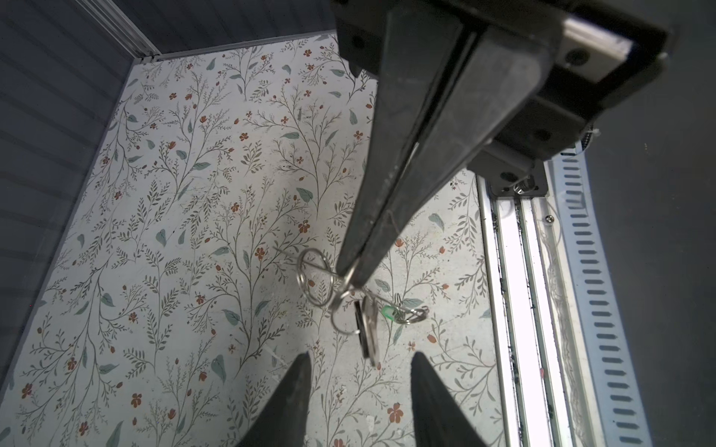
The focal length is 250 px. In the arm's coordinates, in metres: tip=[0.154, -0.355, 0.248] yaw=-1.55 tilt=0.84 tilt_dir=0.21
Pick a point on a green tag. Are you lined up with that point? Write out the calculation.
Green tag: at (387, 313)
Spot straight below the gripper: (395, 337)
Offset right in the image ≈ -0.008 m
Offset up in the image ≈ 0.026 m
Image right, in the arm's axes = (cos(yaw), sin(yaw)) = (cos(-1.55), sin(-1.55)) = (0.021, -1.000)
Image up, in the arm's axes = (-sin(yaw), cos(yaw)) = (1.000, 0.021)
Move = offset right × image right + offset up × image up = -0.008 × (0.021, -1.000) + 0.026 × (1.000, 0.021) = (0.026, 0.009) m
Goal = tip + move = (0.154, -0.355) + (0.026, 0.009) = (0.180, -0.346) m
Length of the move = √(0.026² + 0.009²) = 0.028 m
Lined up (within 0.02 m)? 0.028 ≥ 0.02, so no
